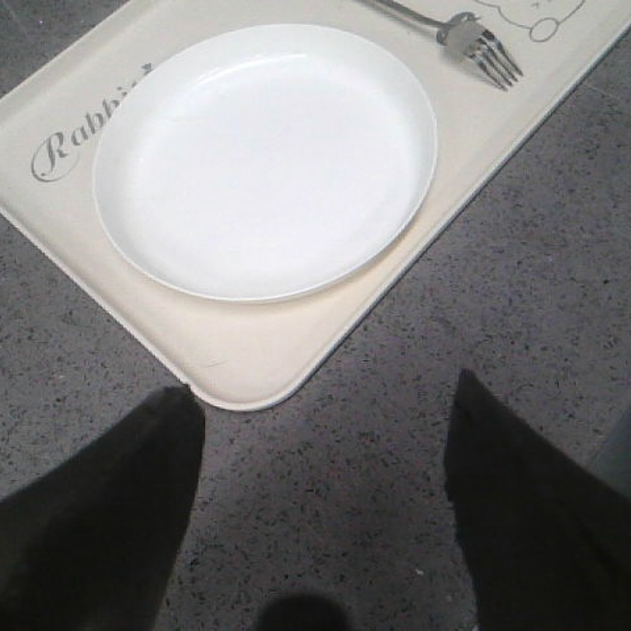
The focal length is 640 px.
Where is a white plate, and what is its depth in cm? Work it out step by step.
Location: (268, 158)
Edges: (95, 163), (434, 163)
Size in pixels = 434 − 95 = 339 px
Physical size ≈ 18.4 cm
Depth = focal length × physical size ÷ size in pixels = 640 × 18.4 ÷ 339 = 34.7 cm
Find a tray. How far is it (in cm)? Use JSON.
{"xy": [24, 154], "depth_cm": 38.9}
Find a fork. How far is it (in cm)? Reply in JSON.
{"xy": [464, 38], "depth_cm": 38.0}
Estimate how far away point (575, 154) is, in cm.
34.3
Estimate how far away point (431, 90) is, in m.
0.375
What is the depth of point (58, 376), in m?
0.318
